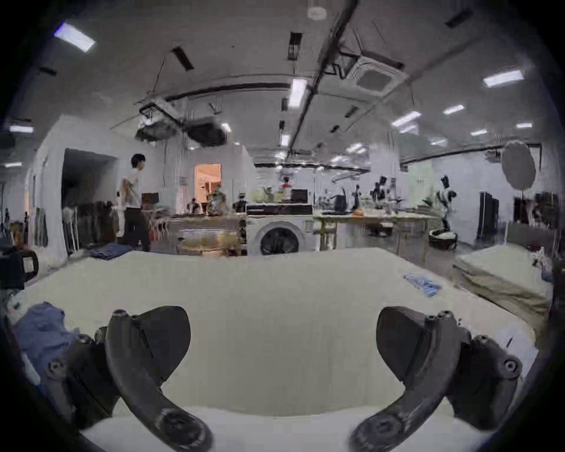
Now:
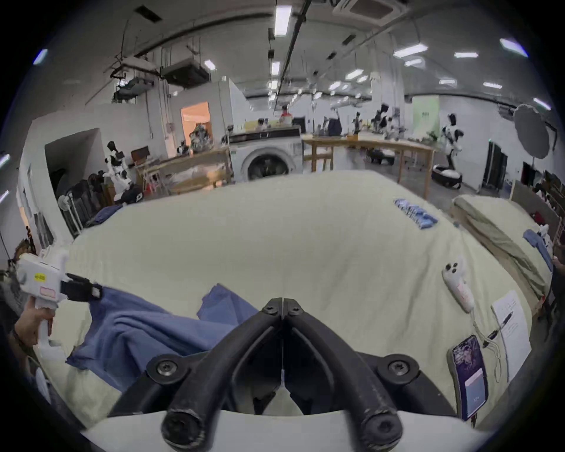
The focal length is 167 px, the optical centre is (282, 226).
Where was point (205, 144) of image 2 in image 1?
[221, 208]
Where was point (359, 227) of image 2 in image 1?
[378, 303]
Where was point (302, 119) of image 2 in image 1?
[305, 191]
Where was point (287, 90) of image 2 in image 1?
[292, 161]
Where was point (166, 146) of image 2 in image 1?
[176, 199]
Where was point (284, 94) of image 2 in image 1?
[289, 165]
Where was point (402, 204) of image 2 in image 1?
[410, 277]
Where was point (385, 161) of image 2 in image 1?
[383, 233]
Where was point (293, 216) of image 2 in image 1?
[320, 294]
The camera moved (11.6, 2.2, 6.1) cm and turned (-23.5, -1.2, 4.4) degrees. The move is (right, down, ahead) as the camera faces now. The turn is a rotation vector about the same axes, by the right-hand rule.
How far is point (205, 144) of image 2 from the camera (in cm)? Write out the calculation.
Match in image 1: (221, 208)
Lens distortion: too large to triangulate
Depth by eye ≈ 136.8 cm
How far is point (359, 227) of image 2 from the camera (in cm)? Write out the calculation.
Match in image 1: (378, 303)
Lens distortion: too large to triangulate
Depth by eye ≈ 43.1 cm
